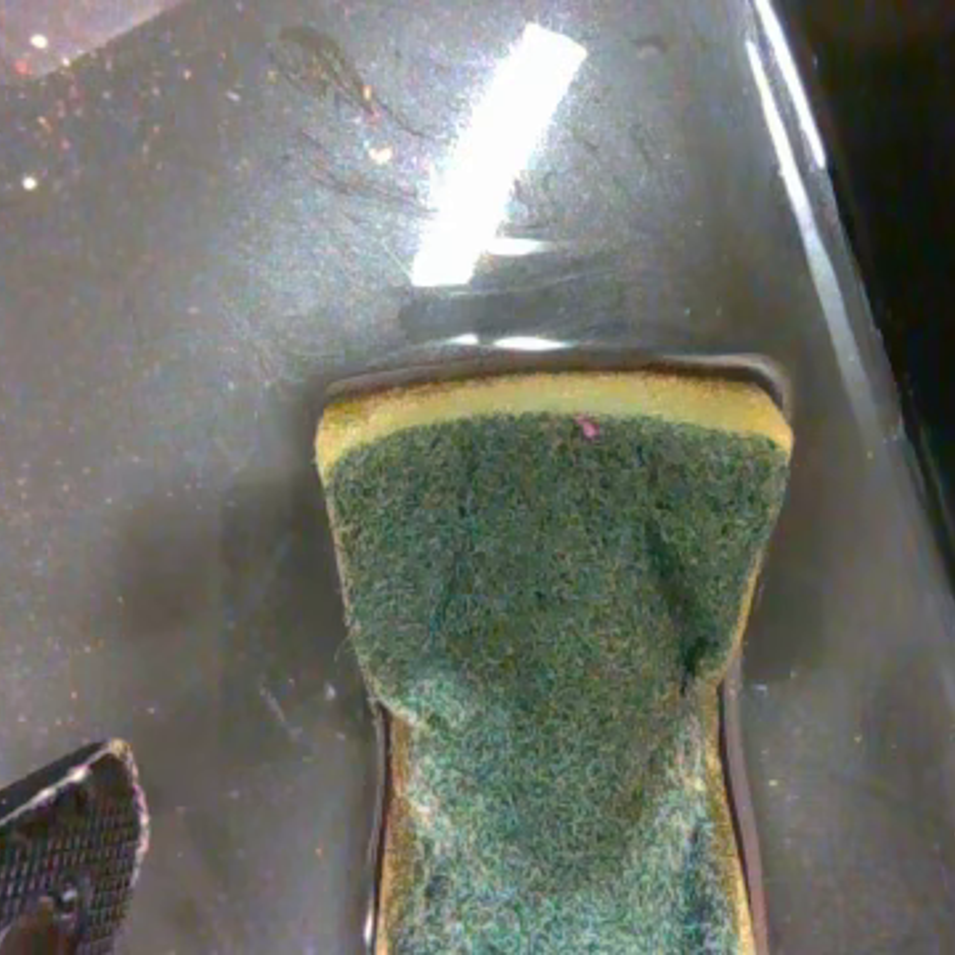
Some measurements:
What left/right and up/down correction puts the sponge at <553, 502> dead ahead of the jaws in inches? To center the sponge at <553, 502> on the tool axis, the gripper moves 0.0 inches to the right and 1.1 inches up.
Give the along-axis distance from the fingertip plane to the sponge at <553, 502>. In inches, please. The axial distance from the jaws to the sponge at <553, 502> is 0.6 inches.
